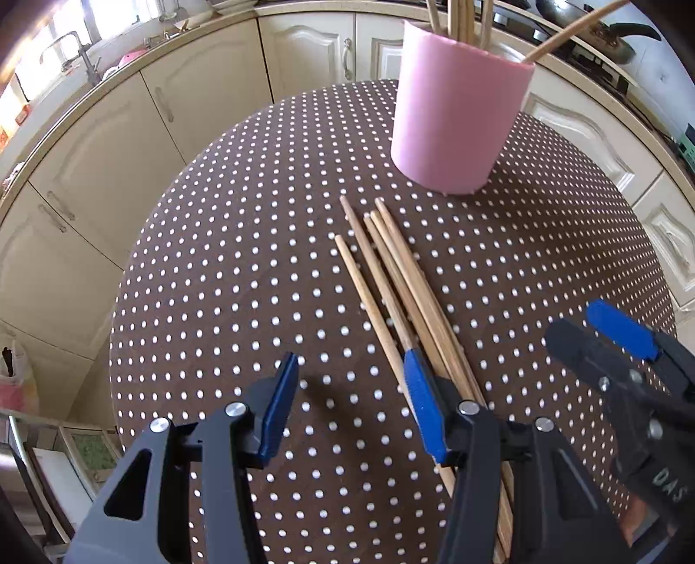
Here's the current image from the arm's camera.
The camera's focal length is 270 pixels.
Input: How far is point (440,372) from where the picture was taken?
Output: 12.3 centimetres.
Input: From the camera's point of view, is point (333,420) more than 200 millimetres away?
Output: No.
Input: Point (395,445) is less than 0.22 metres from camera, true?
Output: Yes.
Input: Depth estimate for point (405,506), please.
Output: 9.9 centimetres.
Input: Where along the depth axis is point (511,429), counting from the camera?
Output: 6.8 centimetres.
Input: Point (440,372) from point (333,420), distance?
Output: 5.8 centimetres.
